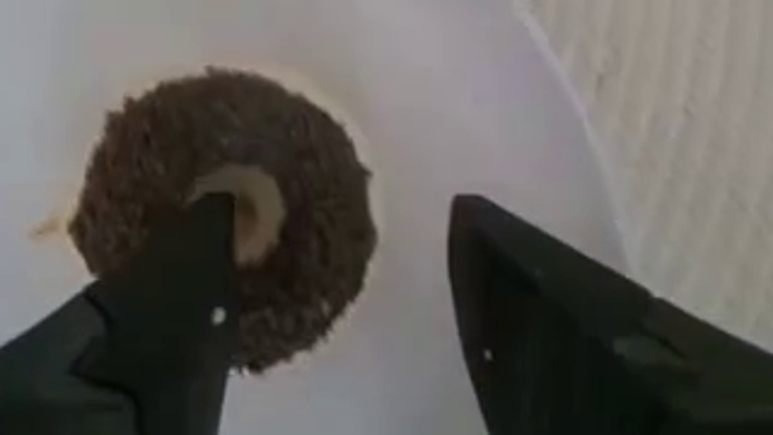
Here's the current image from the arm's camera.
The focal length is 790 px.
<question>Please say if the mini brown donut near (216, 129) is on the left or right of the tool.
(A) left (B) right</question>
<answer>(A) left</answer>
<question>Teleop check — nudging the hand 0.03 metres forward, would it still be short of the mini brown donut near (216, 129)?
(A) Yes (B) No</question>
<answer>(B) No</answer>
